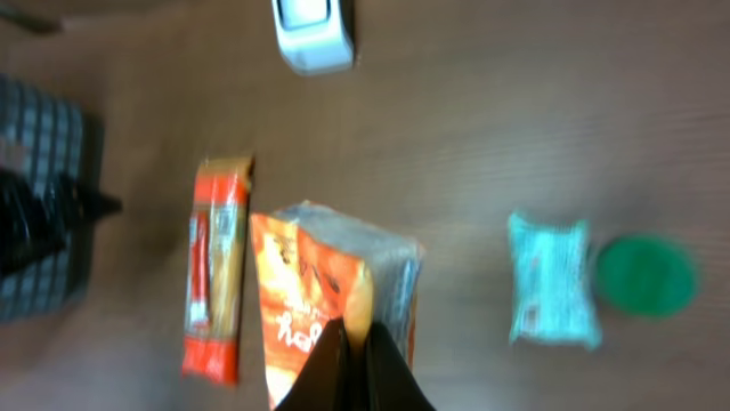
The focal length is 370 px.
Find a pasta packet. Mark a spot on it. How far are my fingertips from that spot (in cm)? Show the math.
Where the fingertips would meet: at (361, 340), depth ~ 9.5 cm
Pasta packet: at (553, 320), depth ~ 37.2 cm
Forward = object depth - fingertip depth = 37.2 - 9.5 = 27.7 cm
Right of the fingertips ~ 19.4 cm
Down from the fingertips ~ 8.3 cm
Total distance = sqrt(forward**2 + right**2 + down**2) = sqrt(27.7**2 + 19.4**2 + 8.3**2) = 34.8 cm
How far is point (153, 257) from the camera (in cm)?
59.5
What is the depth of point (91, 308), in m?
0.634
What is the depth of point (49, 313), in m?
0.673
